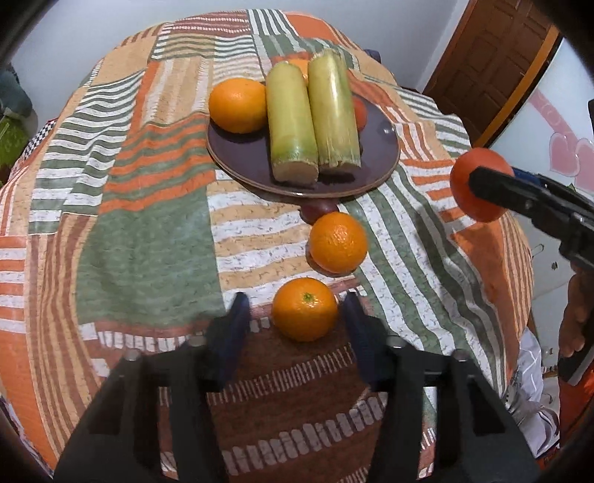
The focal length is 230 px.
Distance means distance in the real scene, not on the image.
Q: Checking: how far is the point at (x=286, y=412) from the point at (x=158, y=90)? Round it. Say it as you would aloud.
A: Thirty-six centimetres
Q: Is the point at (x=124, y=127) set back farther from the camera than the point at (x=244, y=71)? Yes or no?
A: No
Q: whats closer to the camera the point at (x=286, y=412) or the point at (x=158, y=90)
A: The point at (x=286, y=412)
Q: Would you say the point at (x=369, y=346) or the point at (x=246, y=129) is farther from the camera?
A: The point at (x=246, y=129)
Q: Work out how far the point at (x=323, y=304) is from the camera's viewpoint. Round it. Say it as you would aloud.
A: Eleven centimetres
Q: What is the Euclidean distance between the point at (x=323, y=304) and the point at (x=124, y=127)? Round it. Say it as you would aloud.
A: Thirty centimetres
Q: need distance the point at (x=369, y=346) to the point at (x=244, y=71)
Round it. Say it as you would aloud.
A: Thirty-six centimetres
